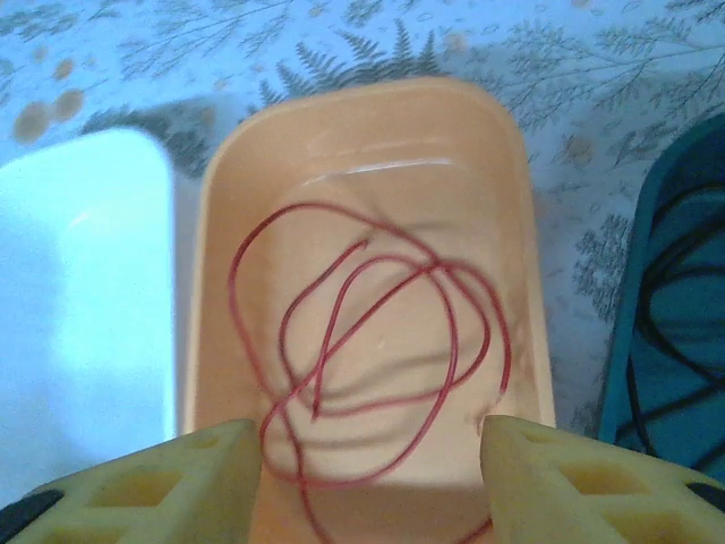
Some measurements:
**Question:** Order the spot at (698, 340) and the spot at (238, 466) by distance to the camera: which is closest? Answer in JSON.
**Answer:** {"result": "spot at (238, 466)"}

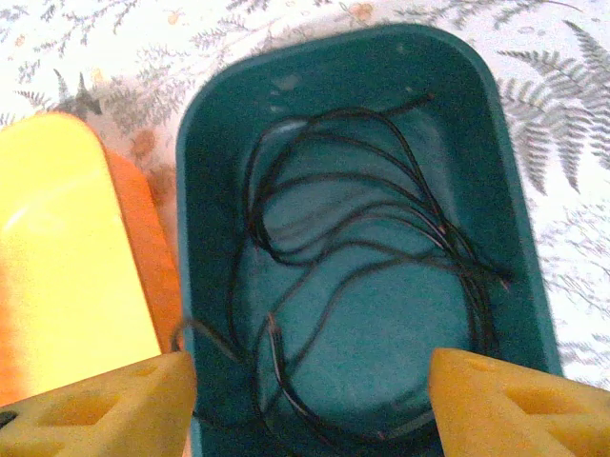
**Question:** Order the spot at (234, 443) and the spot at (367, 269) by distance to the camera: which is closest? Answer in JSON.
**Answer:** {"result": "spot at (234, 443)"}

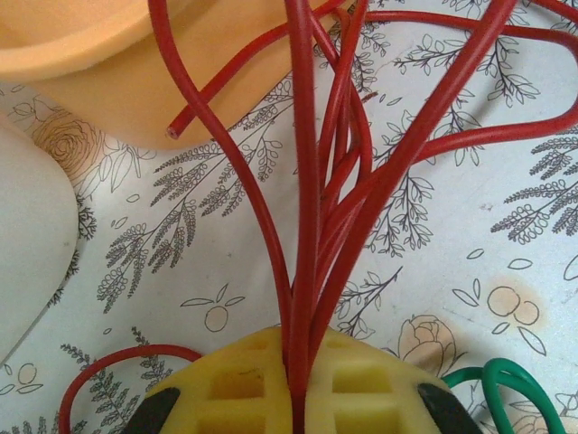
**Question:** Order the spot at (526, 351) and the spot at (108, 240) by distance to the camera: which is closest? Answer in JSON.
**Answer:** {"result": "spot at (526, 351)"}

